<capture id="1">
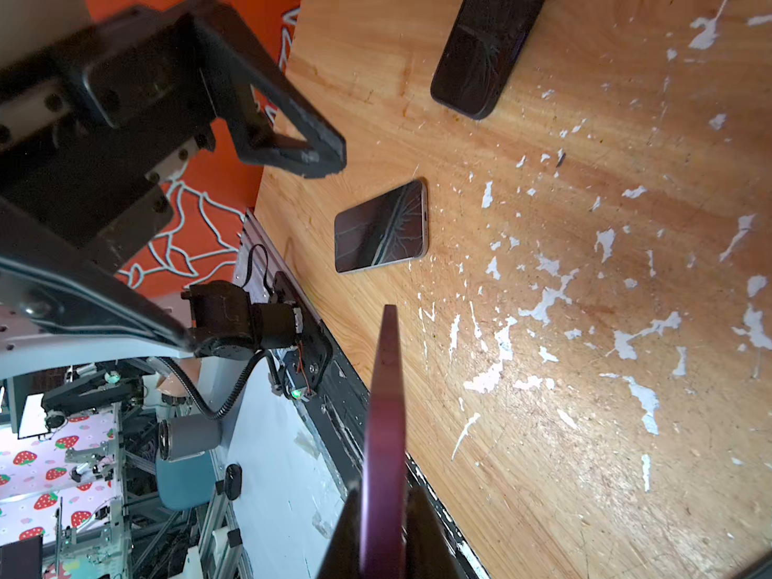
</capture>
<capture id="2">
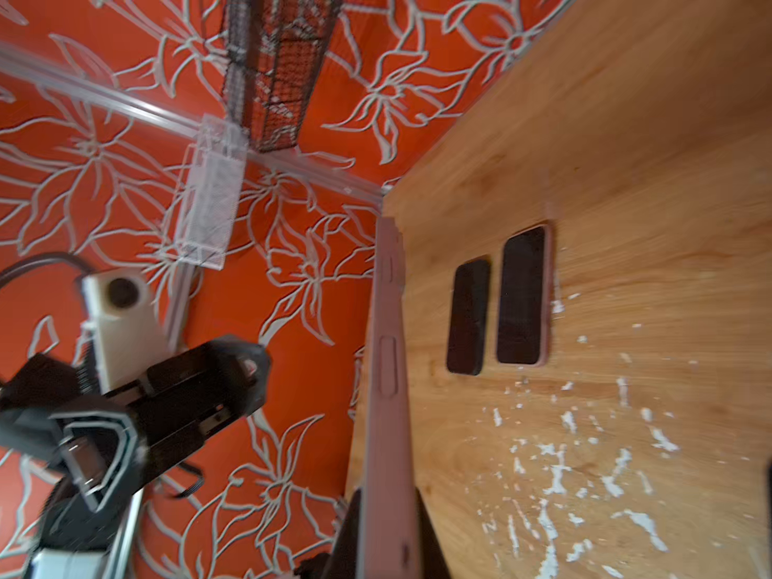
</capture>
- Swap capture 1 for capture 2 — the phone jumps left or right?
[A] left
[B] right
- [B] right
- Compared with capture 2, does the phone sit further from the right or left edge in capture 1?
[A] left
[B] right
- [B] right
